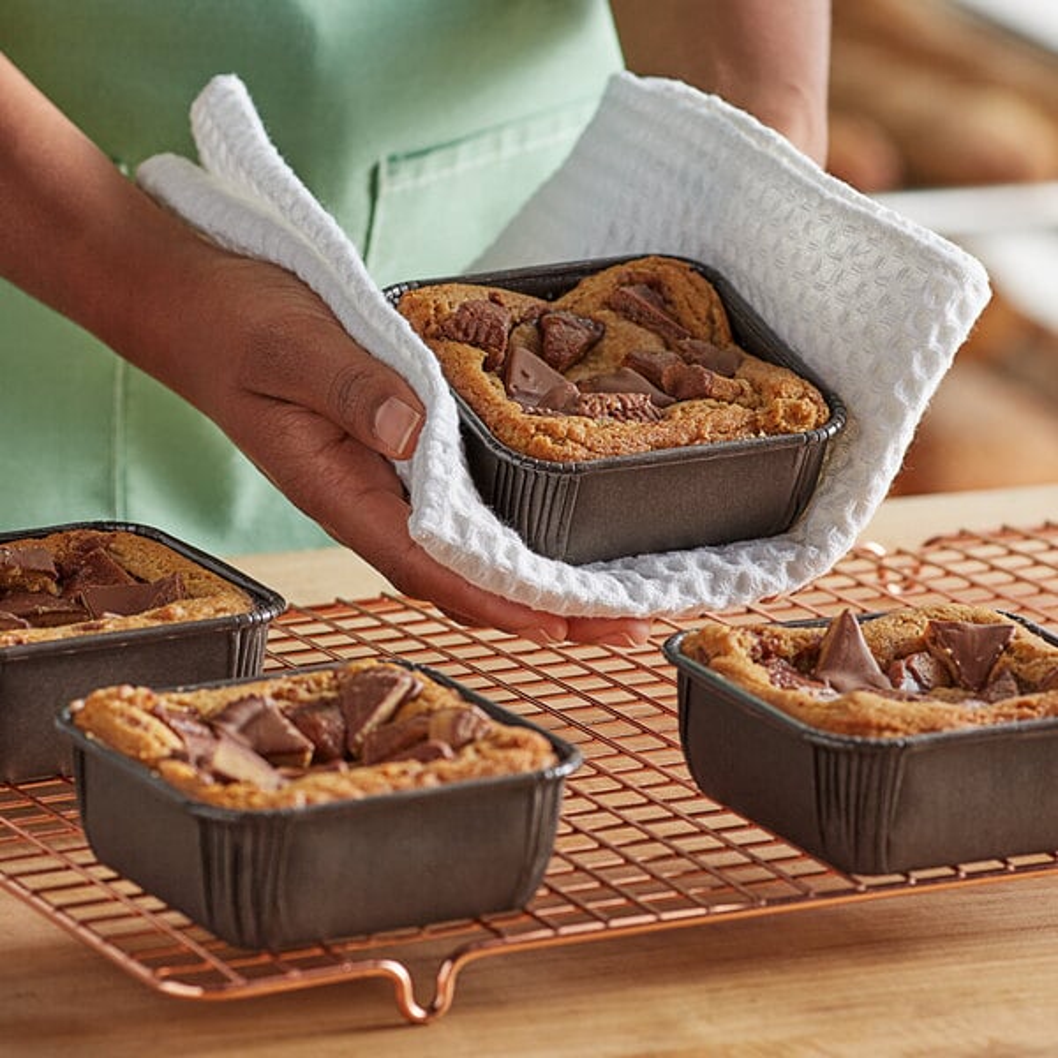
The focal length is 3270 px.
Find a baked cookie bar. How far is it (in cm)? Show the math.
Pixel: (311, 736)
Edge pixels: (74, 722), (551, 746)
Apparent size = sqrt((551 - 74)^2 + (746 - 722)^2) = 478 px
Physical size ≈ 12.6 cm
Distance from the camera = focal length * physical size / apparent size = 3270 * 12.6 / 478 = 86.2 cm
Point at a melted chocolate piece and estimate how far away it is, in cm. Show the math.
Pixel: (131, 596)
Edge pixels: (83, 602), (182, 589)
Apparent size = sqrt((182 - 83)^2 + (602 - 589)^2) = 100 px
Physical size ≈ 3.0 cm
Distance from the camera = focal length * physical size / apparent size = 3270 * 3.0 / 100 = 98.1 cm
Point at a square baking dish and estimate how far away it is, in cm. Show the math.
Pixel: (325, 845)
Edge pixels: (89, 841), (551, 845)
Apparent size = sqrt((551 - 89)^2 + (845 - 841)^2) = 462 px
Physical size ≈ 11.9 cm
Distance from the camera = focal length * physical size / apparent size = 3270 * 11.9 / 462 = 84.2 cm
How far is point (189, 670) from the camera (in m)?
0.960
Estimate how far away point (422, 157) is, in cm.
131.2
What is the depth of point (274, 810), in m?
0.818
